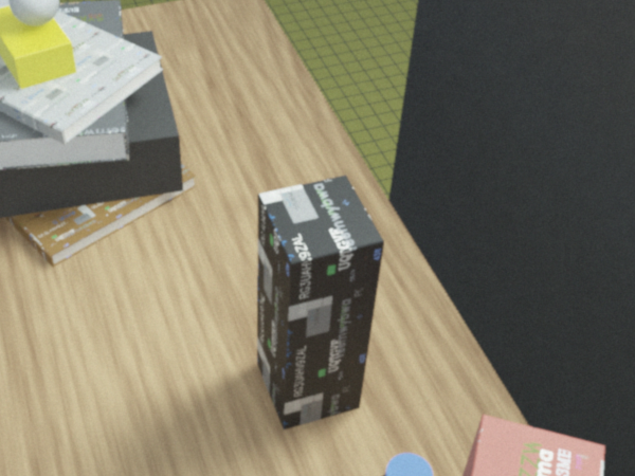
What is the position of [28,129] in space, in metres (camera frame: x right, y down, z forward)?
(-0.250, -0.094, 0.794)

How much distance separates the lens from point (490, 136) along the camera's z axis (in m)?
1.213

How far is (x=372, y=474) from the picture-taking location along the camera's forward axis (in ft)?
2.347

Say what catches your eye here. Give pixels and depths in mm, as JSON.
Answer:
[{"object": "book", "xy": [48, 101], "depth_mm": 799}, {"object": "box", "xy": [315, 297], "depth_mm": 630}, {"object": "ball", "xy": [34, 2], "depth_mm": 787}]

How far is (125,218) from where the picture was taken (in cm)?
88.0

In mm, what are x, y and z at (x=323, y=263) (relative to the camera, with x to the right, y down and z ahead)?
(4, 17, 607)

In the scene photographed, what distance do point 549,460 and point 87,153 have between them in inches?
19.14

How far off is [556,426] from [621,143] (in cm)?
43.8

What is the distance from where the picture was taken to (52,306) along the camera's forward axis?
812mm

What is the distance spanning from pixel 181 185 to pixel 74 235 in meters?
0.113

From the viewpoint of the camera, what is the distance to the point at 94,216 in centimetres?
87.0

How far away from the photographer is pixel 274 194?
638mm

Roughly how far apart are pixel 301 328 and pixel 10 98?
34.9 centimetres

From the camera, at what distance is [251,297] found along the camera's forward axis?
2.725ft

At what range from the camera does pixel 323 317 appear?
649 millimetres
